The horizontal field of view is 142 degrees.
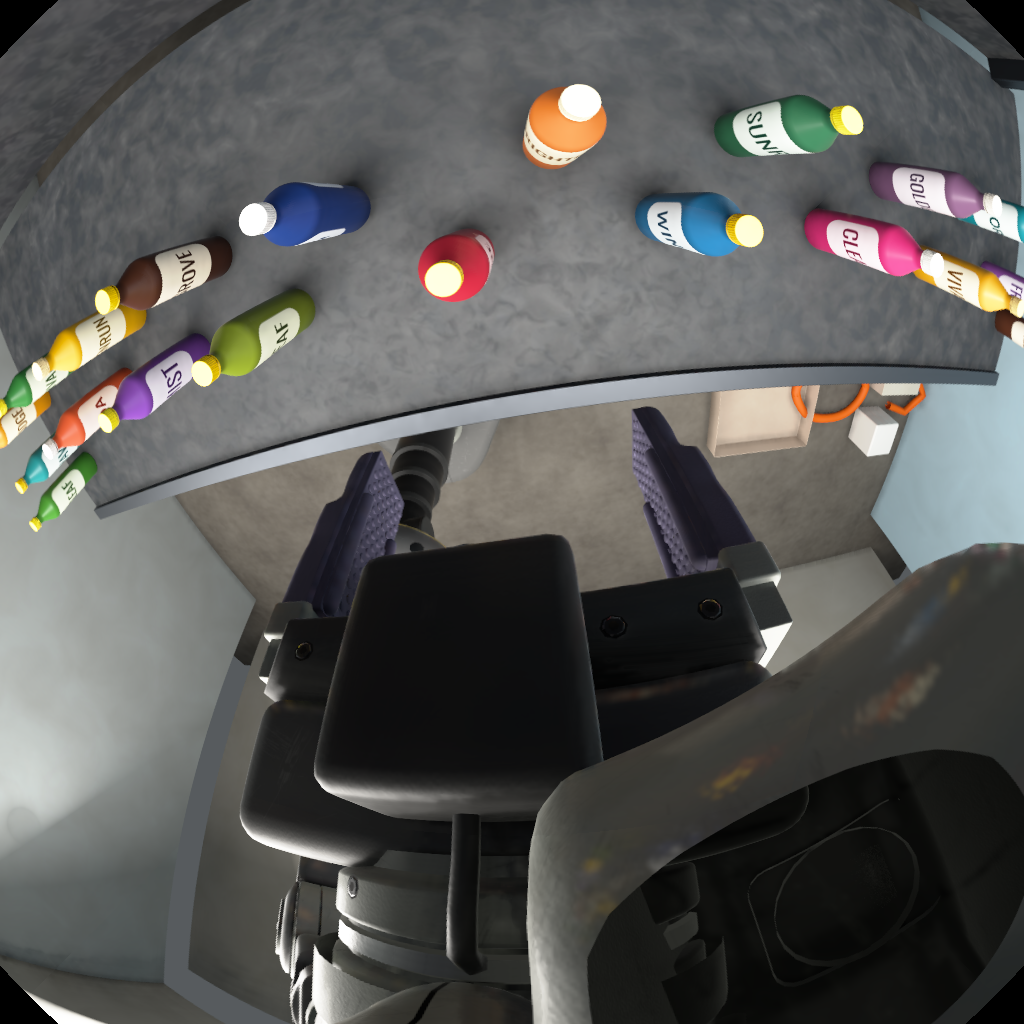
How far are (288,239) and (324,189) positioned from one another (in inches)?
3.01

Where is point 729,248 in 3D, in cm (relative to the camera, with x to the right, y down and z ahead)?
(22.2, -26.9, 32.0)

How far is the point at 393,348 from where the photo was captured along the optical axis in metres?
0.600

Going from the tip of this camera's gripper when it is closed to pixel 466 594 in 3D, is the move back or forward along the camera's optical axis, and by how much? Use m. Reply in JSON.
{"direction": "back", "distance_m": 0.106}

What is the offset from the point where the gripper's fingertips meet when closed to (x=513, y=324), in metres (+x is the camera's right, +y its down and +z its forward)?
(0.003, -0.263, 0.424)

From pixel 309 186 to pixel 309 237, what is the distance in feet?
0.191

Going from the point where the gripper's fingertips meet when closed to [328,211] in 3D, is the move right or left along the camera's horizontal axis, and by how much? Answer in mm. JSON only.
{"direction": "left", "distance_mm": 196}

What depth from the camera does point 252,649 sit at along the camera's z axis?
2.880 m

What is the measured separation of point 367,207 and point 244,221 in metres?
0.244

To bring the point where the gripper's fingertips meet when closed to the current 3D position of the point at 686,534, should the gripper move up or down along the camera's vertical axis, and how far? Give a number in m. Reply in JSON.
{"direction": "down", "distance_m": 0.026}

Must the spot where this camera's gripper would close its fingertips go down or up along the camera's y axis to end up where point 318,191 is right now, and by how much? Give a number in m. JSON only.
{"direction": "up", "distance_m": 0.313}

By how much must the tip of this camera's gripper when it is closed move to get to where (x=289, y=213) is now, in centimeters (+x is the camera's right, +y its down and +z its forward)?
(-21.3, -26.7, 12.6)

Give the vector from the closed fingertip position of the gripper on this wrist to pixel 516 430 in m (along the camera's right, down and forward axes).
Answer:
(0.019, -0.302, 1.454)

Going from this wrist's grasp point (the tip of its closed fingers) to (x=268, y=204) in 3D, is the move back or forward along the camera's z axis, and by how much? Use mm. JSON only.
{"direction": "forward", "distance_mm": 97}

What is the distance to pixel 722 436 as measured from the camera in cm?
161.6

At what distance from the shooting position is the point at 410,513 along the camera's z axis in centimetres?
90.1

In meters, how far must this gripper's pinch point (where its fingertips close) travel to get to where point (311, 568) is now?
0.084

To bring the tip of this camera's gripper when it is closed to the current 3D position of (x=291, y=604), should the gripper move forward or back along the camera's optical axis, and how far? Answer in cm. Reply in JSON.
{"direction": "back", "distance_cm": 6.1}

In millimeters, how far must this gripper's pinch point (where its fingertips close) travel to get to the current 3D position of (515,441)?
1511

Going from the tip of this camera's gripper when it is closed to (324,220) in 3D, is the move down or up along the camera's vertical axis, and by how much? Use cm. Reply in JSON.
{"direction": "up", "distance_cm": 28.9}
